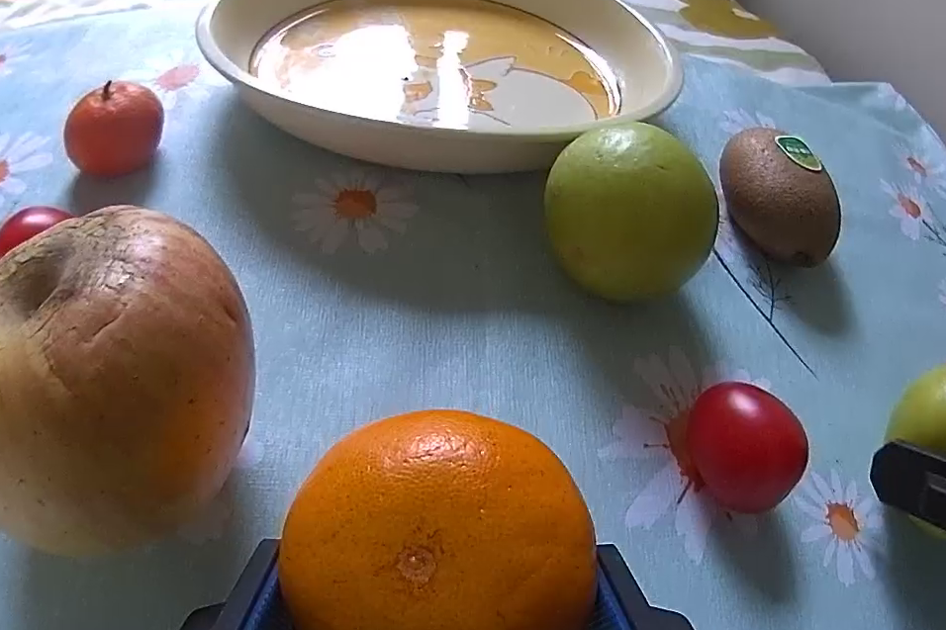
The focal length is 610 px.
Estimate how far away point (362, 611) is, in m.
0.087
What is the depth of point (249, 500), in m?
0.139
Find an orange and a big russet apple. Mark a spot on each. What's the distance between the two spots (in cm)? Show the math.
Orange: pixel (435, 550), depth ≈ 8.9 cm
Big russet apple: pixel (89, 411), depth ≈ 8.4 cm
Difference across the image ≈ 5.8 cm
Depth difference = 8.9 - 8.4 = 0.5 cm
Distance = √(difference across the image² + depth difference²) = √(5.8² + 0.5²) = 5.8 cm
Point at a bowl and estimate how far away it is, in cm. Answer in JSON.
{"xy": [403, 54], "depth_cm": 24.0}
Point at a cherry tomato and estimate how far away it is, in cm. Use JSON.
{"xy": [743, 433], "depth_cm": 13.6}
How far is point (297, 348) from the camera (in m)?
0.162
